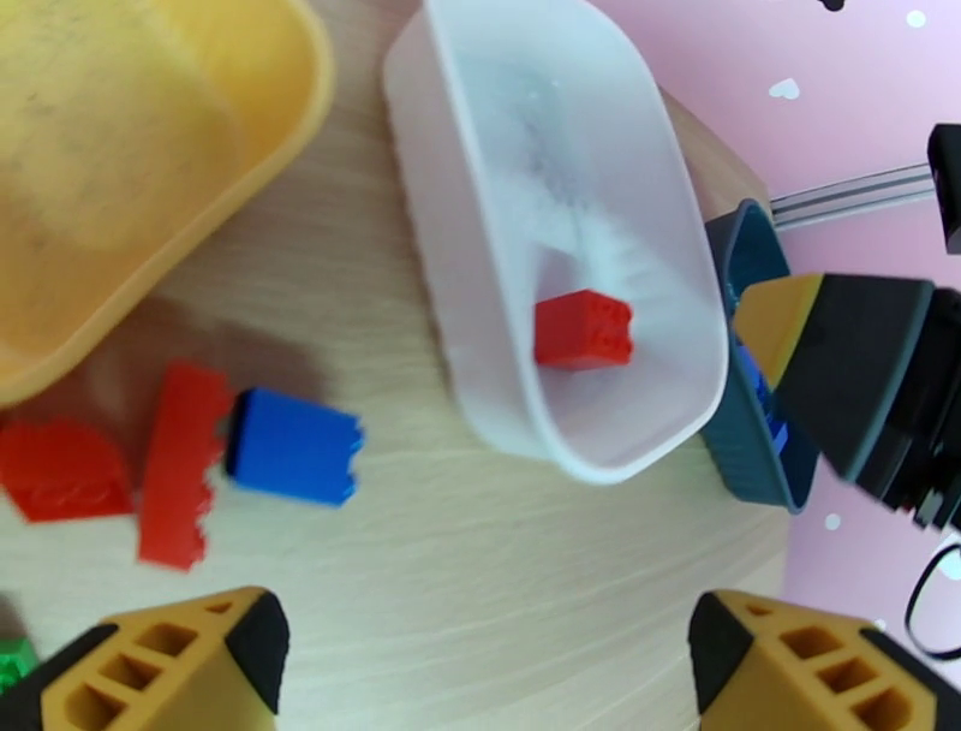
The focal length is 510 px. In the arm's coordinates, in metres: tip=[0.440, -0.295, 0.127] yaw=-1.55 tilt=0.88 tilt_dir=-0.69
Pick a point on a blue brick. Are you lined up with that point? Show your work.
Blue brick: at (294, 447)
Where the gripper would land if lowered straight down: (305, 535)
Error right in the image ≈ -0.013 m
Error up in the image ≈ 0.033 m
Image right, in the arm's axes = (cos(yaw), sin(yaw)) = (cos(-1.55), sin(-1.55)) = (0.021, -1.000)
Image up, in the arm's axes = (-sin(yaw), cos(yaw)) = (1.000, 0.021)
Move = error right * image right + error up * image up = -0.013 * (0.021, -1.000) + 0.033 * (1.000, 0.021) = (0.033, 0.014) m
Goal = tip + move = (0.440, -0.295) + (0.033, 0.014) = (0.473, -0.281) m
Distance to move = sqrt(0.033^2 + 0.014^2) = 0.036 m
Lined up (within 0.02 m)? 0.036 >= 0.02, so no
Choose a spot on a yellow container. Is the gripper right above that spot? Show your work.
Yellow container: at (151, 112)
Where the gripper would land if lowered straight down: (305, 535)
Error right in the image ≈ -0.086 m
Error up in the image ≈ 0.159 m
Image right, in the arm's axes = (cos(yaw), sin(yaw)) = (cos(-1.55), sin(-1.55)) = (0.021, -1.000)
Image up, in the arm's axes = (-sin(yaw), cos(yaw)) = (1.000, 0.021)
Move = error right * image right + error up * image up = -0.086 * (0.021, -1.000) + 0.159 * (1.000, 0.021) = (0.157, 0.089) m
Goal = tip + move = (0.440, -0.295) + (0.157, 0.089) = (0.597, -0.206) m
Distance to move = sqrt(0.157^2 + 0.089^2) = 0.180 m
Lined up (within 0.02 m)? 0.180 >= 0.02, so no
